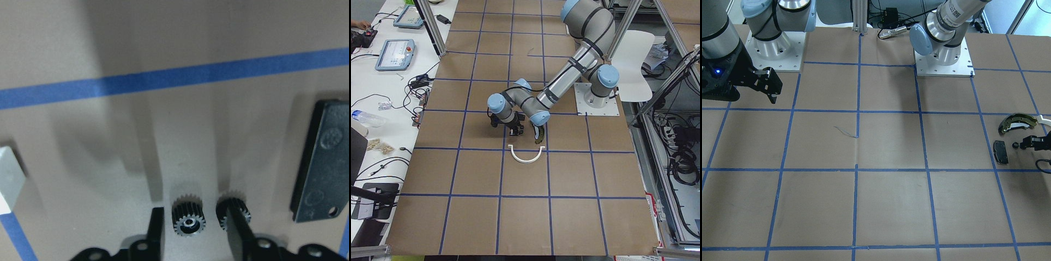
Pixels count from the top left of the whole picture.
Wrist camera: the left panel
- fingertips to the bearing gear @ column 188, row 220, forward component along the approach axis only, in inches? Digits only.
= 0.3
